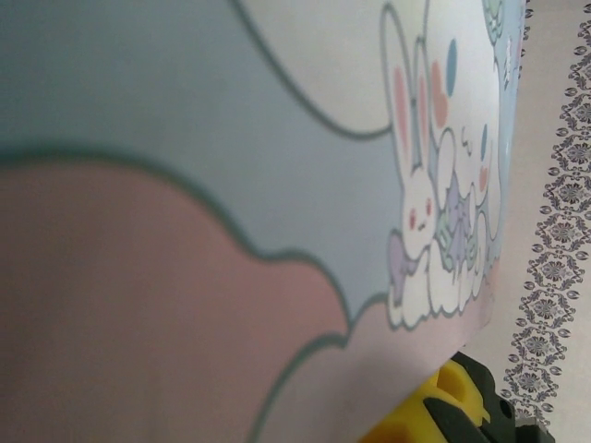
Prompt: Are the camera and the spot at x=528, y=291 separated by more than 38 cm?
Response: yes

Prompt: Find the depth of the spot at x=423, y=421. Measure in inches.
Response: 2 in

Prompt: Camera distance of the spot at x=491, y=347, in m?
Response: 0.59 m

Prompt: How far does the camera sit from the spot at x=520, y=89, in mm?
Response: 567 mm

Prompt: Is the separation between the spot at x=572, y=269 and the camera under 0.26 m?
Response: no

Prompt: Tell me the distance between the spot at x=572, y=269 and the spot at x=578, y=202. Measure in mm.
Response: 101 mm

